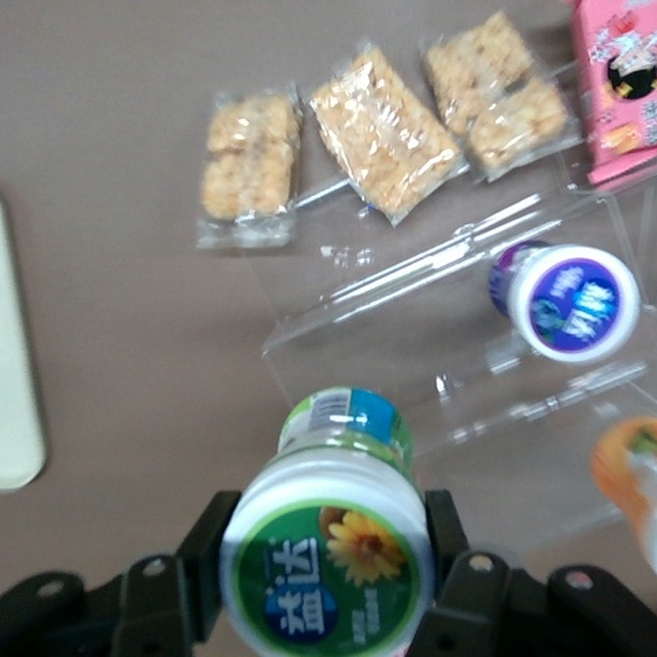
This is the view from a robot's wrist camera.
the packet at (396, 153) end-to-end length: 4.3 inches
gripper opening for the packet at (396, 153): 2.7 inches
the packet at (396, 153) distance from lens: 14.1 inches
